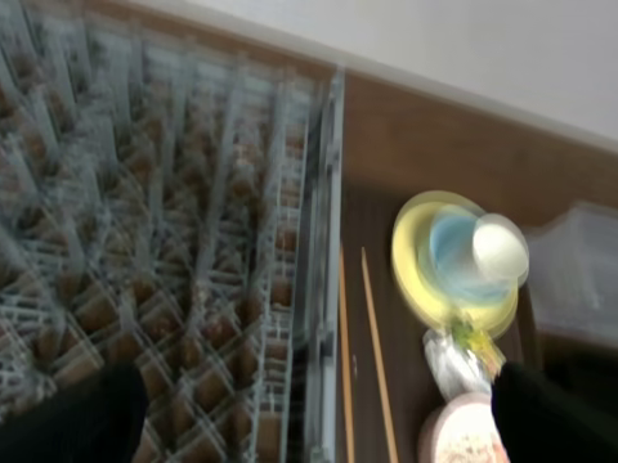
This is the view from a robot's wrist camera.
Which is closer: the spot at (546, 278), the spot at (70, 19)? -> spot at (70, 19)
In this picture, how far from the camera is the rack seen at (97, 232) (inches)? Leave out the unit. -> 15.5
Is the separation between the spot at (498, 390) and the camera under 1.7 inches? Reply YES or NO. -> NO
